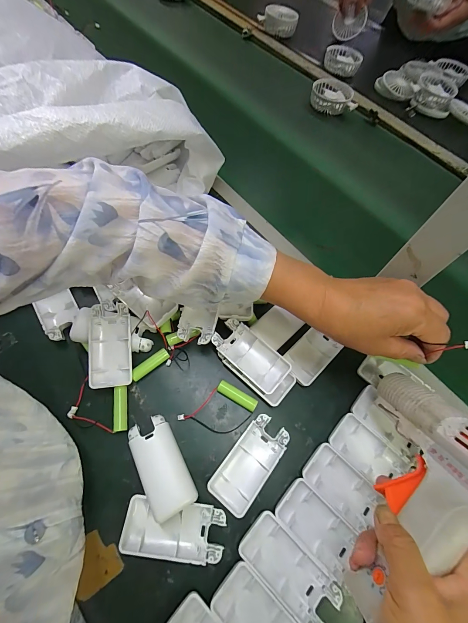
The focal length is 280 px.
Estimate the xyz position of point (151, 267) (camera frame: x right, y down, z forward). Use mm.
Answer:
(-70, -37, 237)

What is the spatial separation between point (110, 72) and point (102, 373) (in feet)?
1.23

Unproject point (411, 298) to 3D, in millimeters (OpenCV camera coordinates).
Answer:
(148, -11, 234)

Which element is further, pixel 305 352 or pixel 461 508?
pixel 305 352

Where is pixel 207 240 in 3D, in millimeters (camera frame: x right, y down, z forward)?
(-22, -58, 230)

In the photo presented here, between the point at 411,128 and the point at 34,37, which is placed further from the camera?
the point at 411,128

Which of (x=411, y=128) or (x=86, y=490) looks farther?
(x=411, y=128)

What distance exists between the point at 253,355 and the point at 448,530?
0.702ft

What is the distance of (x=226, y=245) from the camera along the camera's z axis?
0.24m

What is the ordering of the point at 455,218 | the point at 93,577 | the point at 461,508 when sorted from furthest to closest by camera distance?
the point at 93,577 > the point at 455,218 > the point at 461,508

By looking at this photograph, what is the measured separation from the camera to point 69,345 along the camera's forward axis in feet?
1.15

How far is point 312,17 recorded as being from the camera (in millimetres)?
876

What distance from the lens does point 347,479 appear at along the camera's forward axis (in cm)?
30.3

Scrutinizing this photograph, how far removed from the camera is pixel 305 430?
324 millimetres

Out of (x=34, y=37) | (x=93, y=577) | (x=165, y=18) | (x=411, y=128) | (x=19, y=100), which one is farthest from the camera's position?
(x=165, y=18)

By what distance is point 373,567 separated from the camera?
212 millimetres

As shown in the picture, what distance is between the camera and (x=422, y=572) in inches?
7.08

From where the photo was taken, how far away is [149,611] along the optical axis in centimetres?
25.1

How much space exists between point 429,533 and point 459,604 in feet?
0.11

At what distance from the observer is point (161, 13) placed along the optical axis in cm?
73.6

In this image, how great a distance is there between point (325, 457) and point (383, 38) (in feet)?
4.24

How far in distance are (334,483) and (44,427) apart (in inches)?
11.30

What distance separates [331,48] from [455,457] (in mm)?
964
